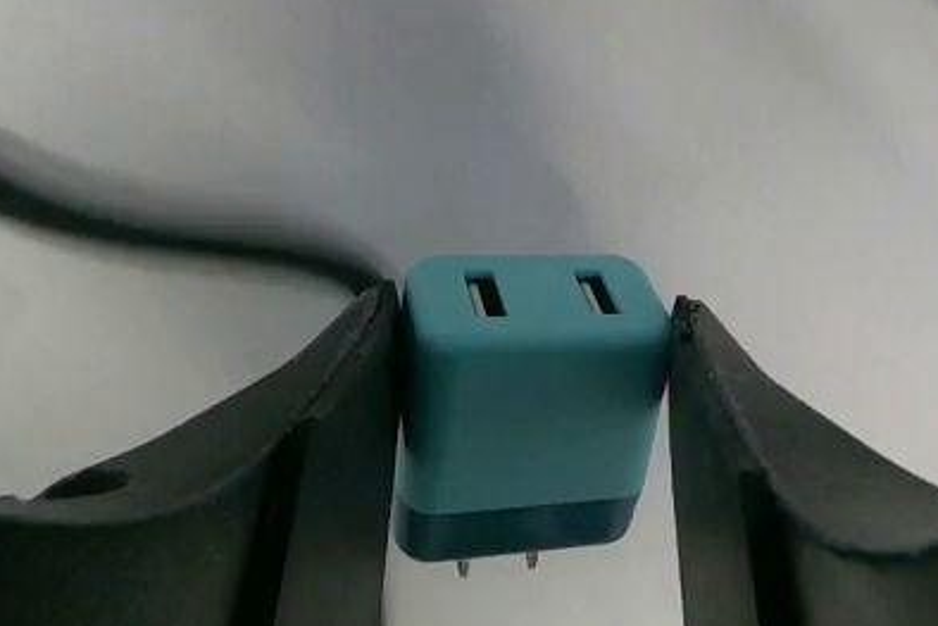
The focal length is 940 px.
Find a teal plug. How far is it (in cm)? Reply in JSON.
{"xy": [532, 405], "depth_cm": 13.7}
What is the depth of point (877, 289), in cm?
25.7
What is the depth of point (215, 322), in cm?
18.3
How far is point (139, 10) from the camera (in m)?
0.154
